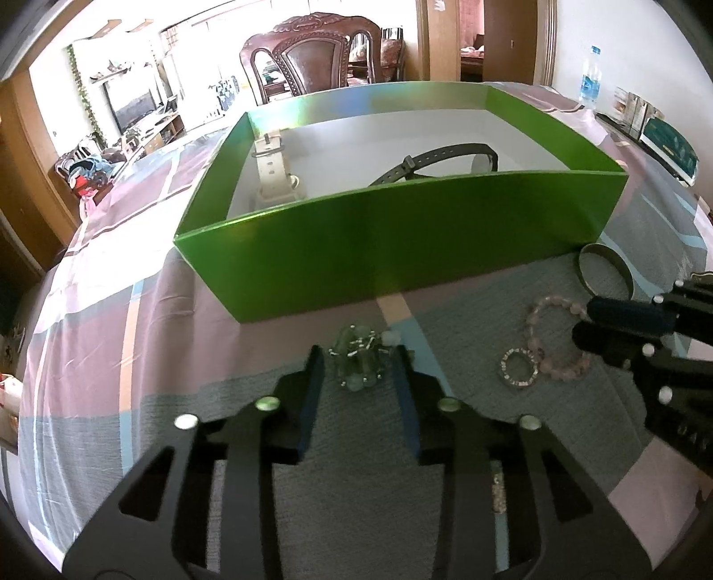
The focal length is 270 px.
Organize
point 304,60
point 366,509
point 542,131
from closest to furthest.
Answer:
point 366,509 < point 542,131 < point 304,60

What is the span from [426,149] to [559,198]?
0.582ft

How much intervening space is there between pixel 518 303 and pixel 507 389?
5.6 cm

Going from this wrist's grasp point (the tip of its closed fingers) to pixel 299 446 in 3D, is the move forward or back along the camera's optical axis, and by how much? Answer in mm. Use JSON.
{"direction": "back", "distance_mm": 66}

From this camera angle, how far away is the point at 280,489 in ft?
0.324

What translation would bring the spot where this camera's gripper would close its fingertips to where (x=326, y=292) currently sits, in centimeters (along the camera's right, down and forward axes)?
(-1.6, -3.0, 1.6)

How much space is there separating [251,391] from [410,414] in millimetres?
91

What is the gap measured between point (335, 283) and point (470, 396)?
0.090 meters

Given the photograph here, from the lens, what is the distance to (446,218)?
0.386ft

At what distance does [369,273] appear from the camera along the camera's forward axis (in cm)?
14.0

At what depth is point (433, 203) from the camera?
0.110m

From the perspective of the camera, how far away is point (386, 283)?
15.0cm

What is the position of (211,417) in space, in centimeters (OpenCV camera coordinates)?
(-7.9, 7.2, 12.1)

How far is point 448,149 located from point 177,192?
12.76 inches

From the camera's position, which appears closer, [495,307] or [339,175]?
[495,307]

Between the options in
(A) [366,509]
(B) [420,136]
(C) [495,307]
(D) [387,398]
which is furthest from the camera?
(B) [420,136]

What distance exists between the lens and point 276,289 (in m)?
0.137

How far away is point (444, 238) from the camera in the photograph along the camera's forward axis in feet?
0.422

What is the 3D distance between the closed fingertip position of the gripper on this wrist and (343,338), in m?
0.012

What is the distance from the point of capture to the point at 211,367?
0.461 feet

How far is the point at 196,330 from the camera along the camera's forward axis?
6.21 inches

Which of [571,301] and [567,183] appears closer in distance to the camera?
[567,183]

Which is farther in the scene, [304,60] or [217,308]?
[304,60]

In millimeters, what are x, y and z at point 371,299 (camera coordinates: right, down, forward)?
(8, 9, 160)

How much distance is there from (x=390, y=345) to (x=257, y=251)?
7.8 centimetres

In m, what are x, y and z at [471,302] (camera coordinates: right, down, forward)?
(0.067, 0.011, 0.151)

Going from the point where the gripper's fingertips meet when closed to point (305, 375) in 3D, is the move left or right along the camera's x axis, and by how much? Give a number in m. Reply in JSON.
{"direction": "left", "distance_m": 0.018}
